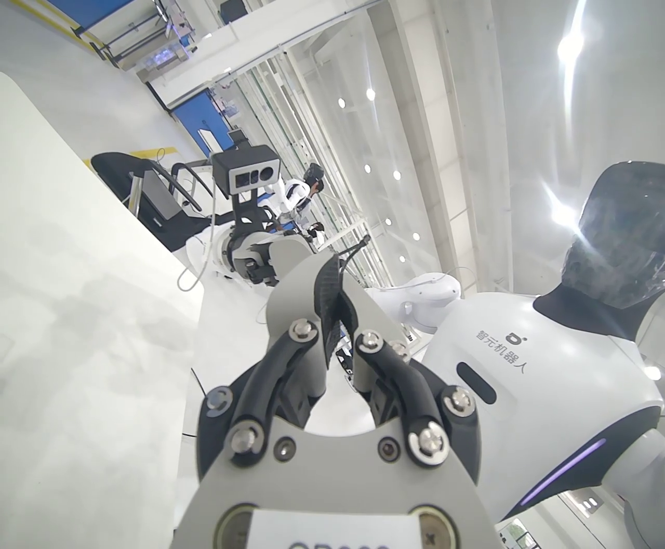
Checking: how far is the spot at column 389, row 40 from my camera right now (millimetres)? about 3451 mm
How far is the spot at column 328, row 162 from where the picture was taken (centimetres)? about 559.0 cm
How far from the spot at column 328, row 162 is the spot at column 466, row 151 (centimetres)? about 295.5 cm
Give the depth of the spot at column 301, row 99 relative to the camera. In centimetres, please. about 491.6 cm
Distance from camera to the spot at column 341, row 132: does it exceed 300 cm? yes
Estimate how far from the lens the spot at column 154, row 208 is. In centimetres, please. about 111.1 cm
